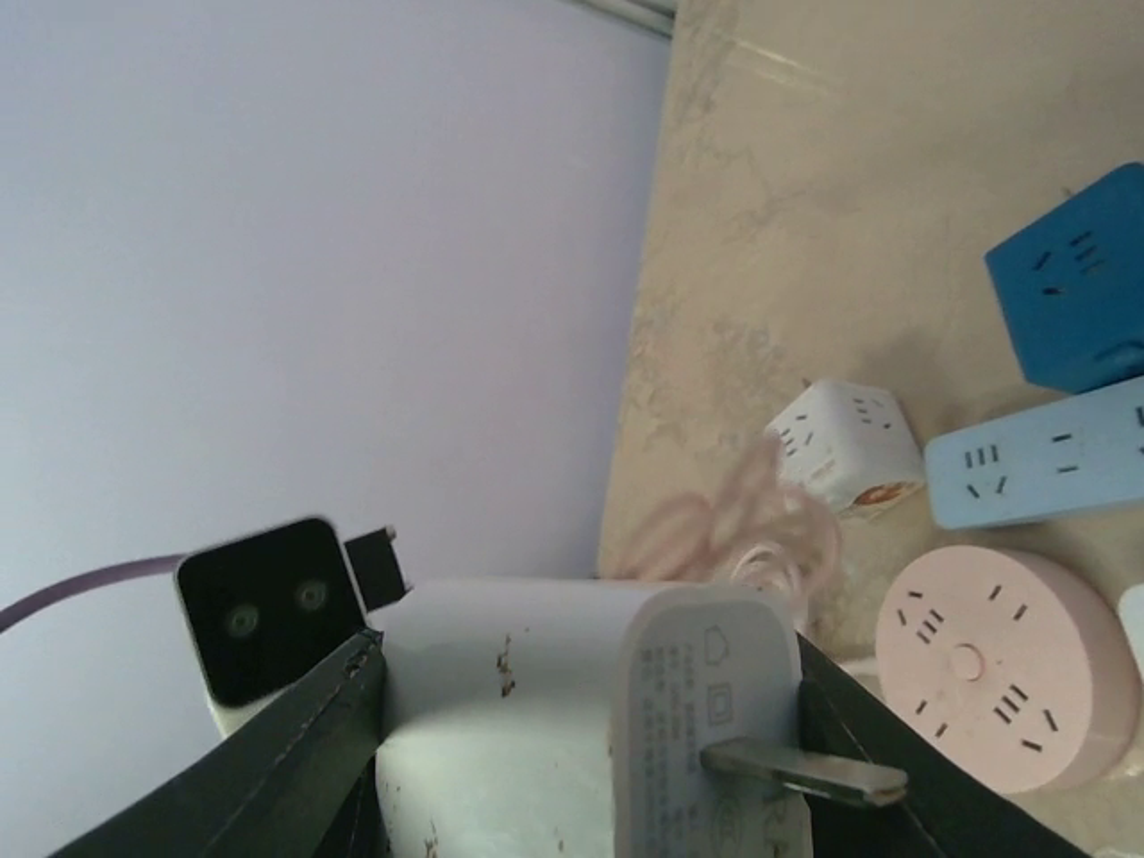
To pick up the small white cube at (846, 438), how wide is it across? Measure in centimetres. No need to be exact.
7 cm
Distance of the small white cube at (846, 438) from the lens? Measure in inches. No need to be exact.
14 in
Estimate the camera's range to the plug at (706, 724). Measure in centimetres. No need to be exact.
7 cm
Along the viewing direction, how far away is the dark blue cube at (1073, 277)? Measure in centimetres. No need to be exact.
25 cm
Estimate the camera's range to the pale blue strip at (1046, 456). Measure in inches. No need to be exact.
11 in
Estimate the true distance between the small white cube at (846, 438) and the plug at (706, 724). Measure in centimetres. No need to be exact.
31 cm
